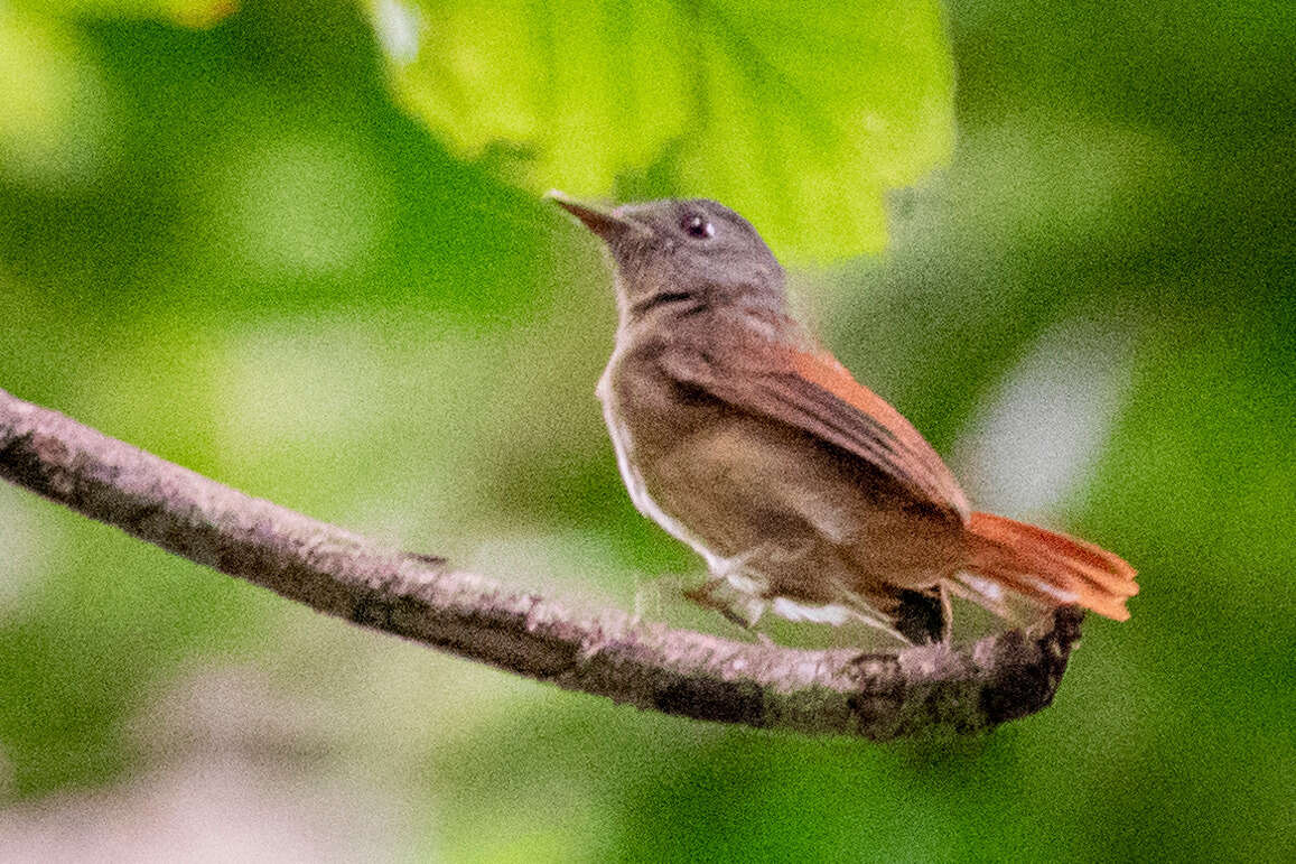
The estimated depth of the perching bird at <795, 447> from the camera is 0.284 m.
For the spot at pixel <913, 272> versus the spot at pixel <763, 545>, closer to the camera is the spot at pixel <763, 545>.
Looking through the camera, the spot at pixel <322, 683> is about 0.377 m away.
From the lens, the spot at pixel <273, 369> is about 0.382 m away.
